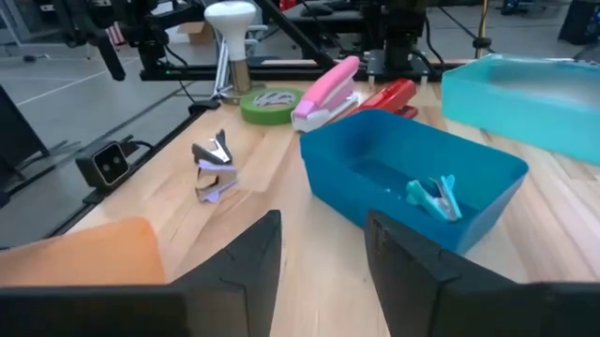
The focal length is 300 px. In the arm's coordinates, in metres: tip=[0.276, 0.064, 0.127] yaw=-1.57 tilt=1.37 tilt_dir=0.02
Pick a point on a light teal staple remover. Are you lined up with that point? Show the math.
Light teal staple remover: at (441, 206)
Where the gripper would land if lowered straight down: below the image
Offset right in the image ≈ 0.113 m
Offset up in the image ≈ 0.133 m
Image right, in the arm's axes = (cos(yaw), sin(yaw)) = (cos(-1.57), sin(-1.57)) = (0.001, -1.000)
Image up, in the arm's axes = (-sin(yaw), cos(yaw)) = (1.000, 0.001)
Move = offset right × image right + offset up × image up = 0.113 × (0.001, -1.000) + 0.133 × (1.000, 0.001) = (0.133, -0.113) m
Goal = tip + move = (0.276, 0.064) + (0.133, -0.113) = (0.409, -0.049) m
Length of the move = √(0.133² + (-0.113)²) = 0.175 m
Lined up (within 0.02 m)? 0.175 ≥ 0.02, so no
